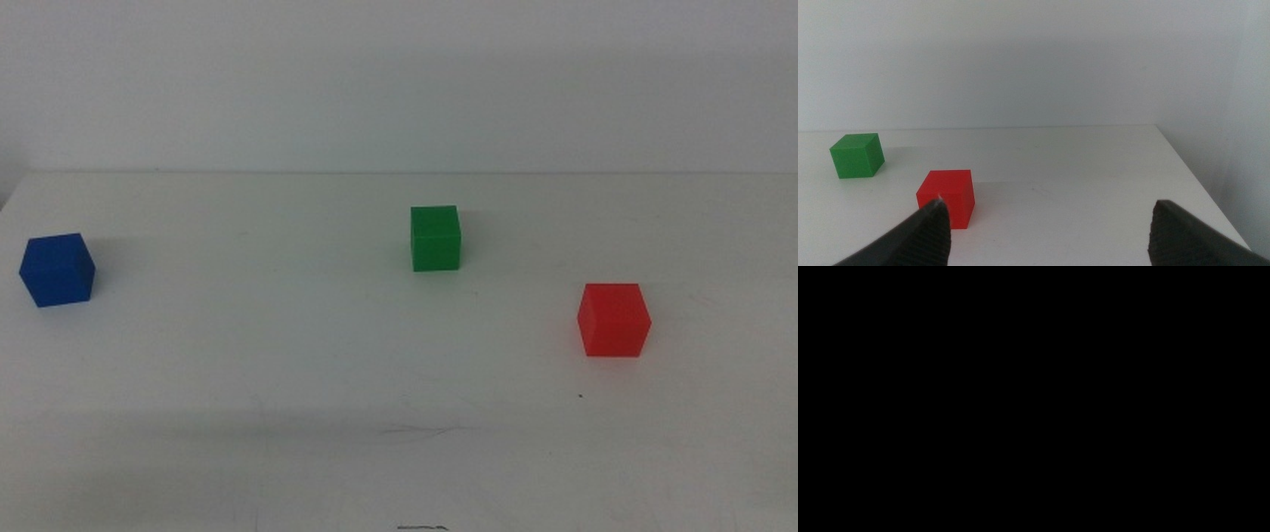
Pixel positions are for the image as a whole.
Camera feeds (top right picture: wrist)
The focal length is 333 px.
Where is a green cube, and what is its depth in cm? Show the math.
Location: (858, 156)
Opposite edges: (856, 133), (858, 177)
Apparent size = √((858 − 856)² + (177 − 133)²) = 44 px
Physical size ≈ 7.0 cm
Distance = focal length × physical size ÷ apparent size = 333 × 7.0 ÷ 44 = 53.0 cm
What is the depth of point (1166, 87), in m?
0.635
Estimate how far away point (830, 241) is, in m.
0.368
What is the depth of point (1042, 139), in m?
0.600
